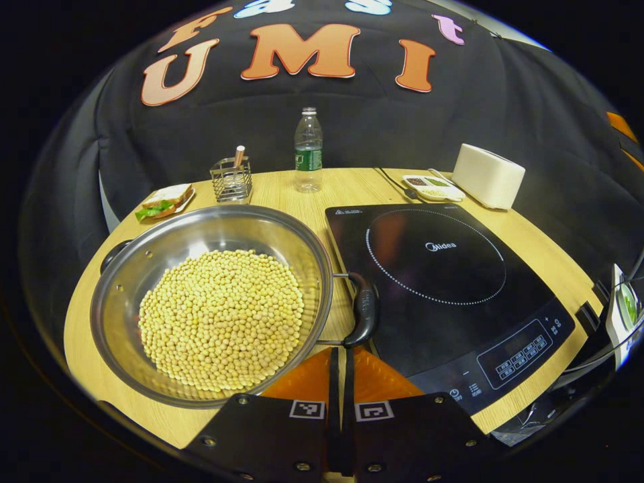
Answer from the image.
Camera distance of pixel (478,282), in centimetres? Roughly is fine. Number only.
19
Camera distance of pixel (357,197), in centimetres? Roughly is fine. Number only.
48
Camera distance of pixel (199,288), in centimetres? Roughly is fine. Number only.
23
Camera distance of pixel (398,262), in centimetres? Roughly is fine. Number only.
22
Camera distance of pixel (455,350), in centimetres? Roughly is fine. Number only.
13
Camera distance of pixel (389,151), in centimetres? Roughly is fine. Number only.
69
